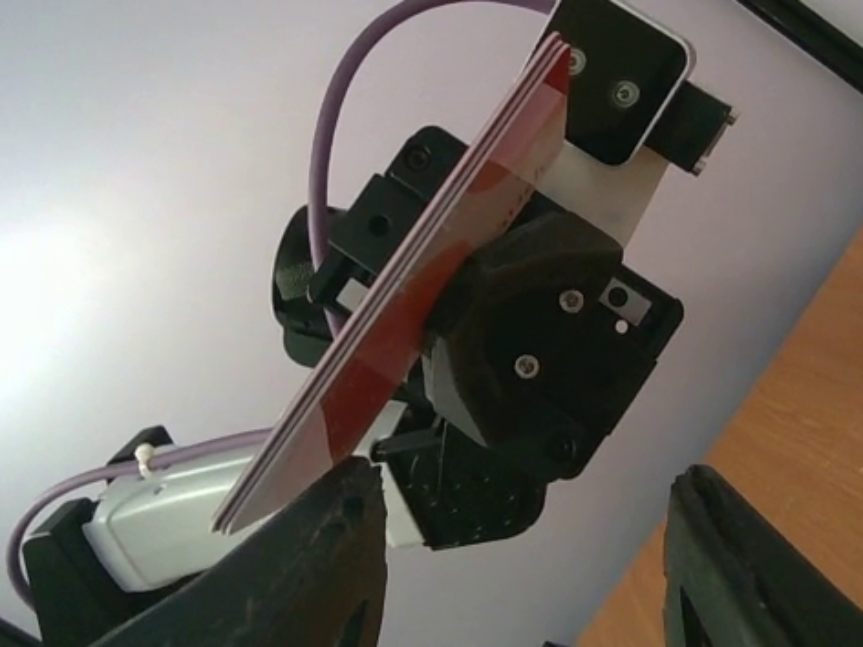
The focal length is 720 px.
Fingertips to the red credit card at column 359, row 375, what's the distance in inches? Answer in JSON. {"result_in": 1.2}
